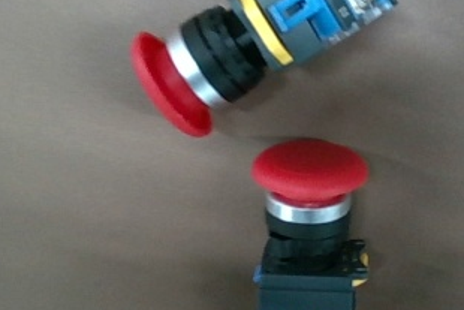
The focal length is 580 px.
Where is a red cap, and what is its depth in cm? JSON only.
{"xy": [172, 96], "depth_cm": 17.6}
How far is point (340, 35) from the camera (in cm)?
16.9
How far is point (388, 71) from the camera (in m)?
0.205
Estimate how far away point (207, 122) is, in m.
0.191
